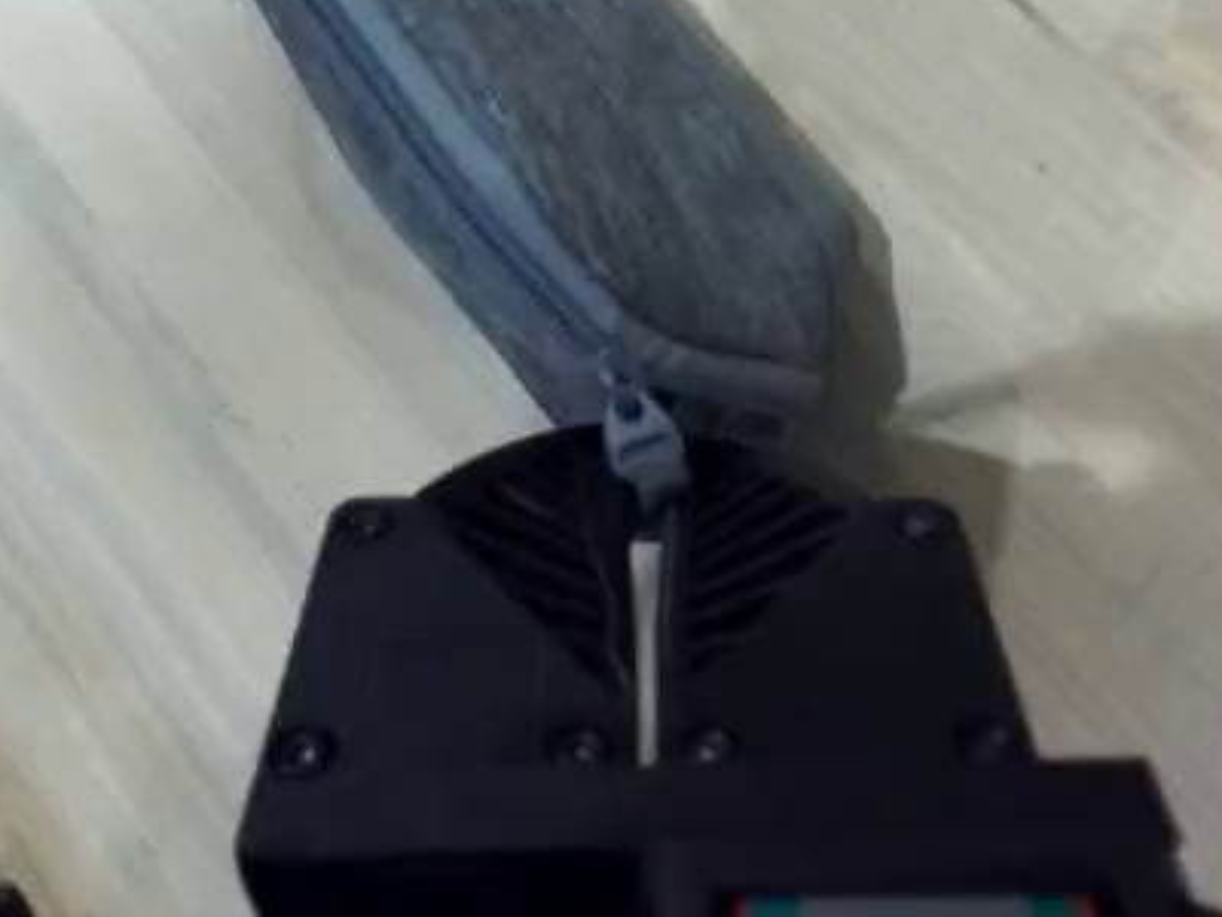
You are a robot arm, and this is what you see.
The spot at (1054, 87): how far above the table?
0.0 cm
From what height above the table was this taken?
26.4 cm
